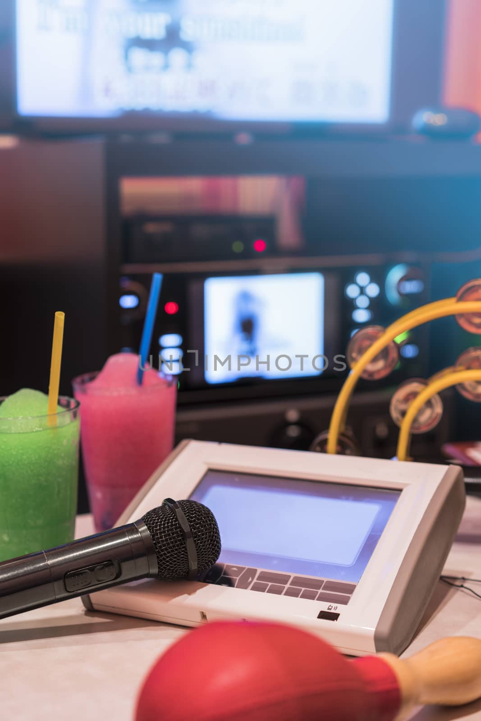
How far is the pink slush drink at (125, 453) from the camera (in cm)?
90.0
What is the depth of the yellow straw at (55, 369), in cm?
75.4
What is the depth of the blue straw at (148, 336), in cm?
86.9
